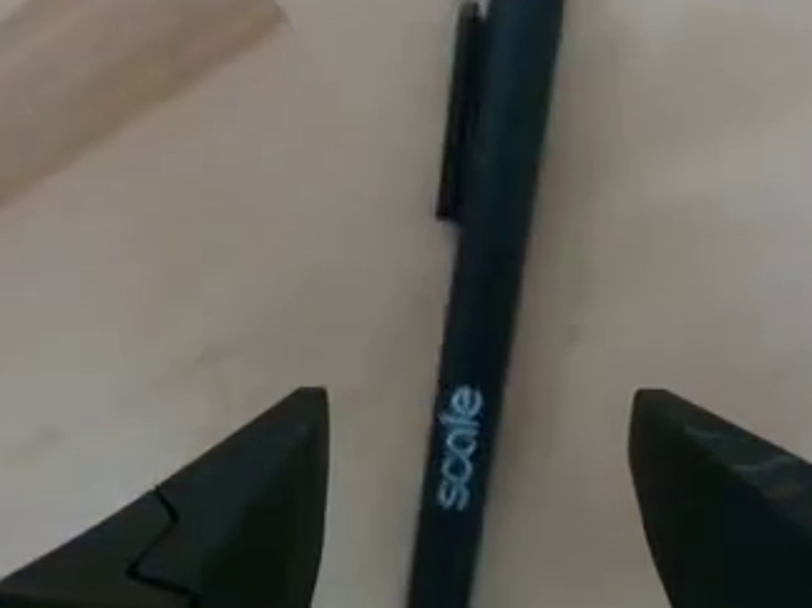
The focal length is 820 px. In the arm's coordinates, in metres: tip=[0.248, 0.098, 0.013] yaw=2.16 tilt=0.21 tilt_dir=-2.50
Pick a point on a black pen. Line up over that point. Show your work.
Black pen: at (463, 300)
Spot straight below the gripper: (481, 408)
Offset right in the image ≈ -0.002 m
Offset up in the image ≈ 0.016 m
Image right, in the arm's axes = (cos(yaw), sin(yaw)) = (cos(2.16), sin(2.16)) = (-0.556, 0.831)
Image up, in the arm's axes = (-sin(yaw), cos(yaw)) = (-0.831, -0.556)
Move = offset right × image right + offset up × image up = -0.002 × (-0.556, 0.831) + 0.016 × (-0.831, -0.556) = (-0.012, -0.011) m
Target = tip + move = (0.248, 0.098) + (-0.012, -0.011) = (0.236, 0.087) m
Length of the move = √((-0.012)² + (-0.011)²) = 0.016 m
Lined up to begin with (within 0.02 m)? 0.016 < 0.02, so yes
